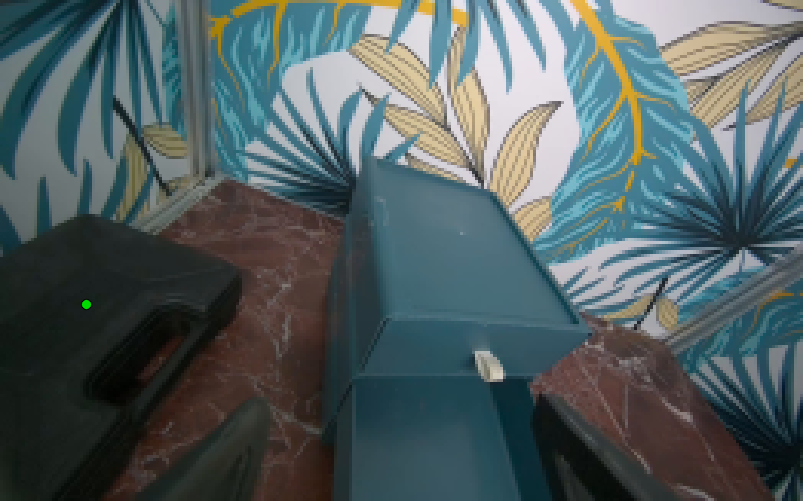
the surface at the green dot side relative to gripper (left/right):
left
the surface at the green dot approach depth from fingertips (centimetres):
14.6
